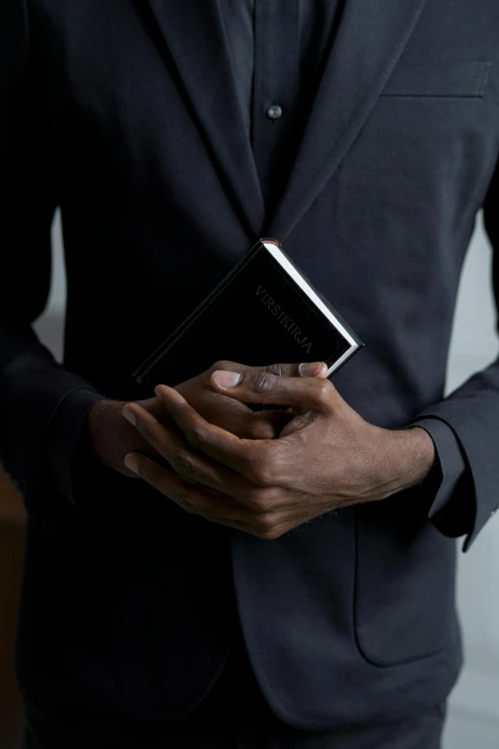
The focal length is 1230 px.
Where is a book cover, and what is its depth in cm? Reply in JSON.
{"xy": [253, 322], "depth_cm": 74.0}
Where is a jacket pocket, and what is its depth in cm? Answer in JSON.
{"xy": [401, 583], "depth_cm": 81.8}
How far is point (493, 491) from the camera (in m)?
0.797
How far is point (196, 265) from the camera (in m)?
0.779
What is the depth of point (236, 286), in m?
0.734
